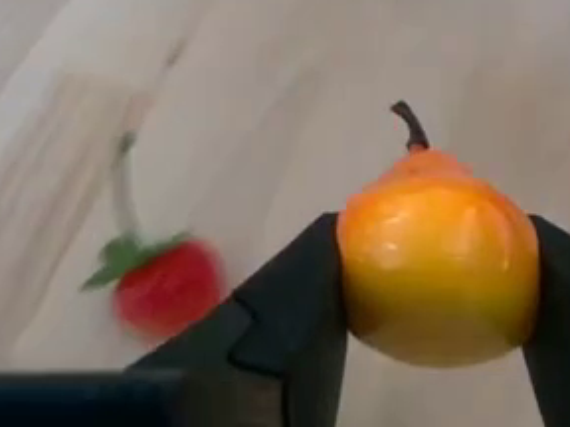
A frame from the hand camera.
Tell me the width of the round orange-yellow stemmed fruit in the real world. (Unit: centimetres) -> 3.2 cm.
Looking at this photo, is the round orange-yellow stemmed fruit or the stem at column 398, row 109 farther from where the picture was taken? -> The stem.
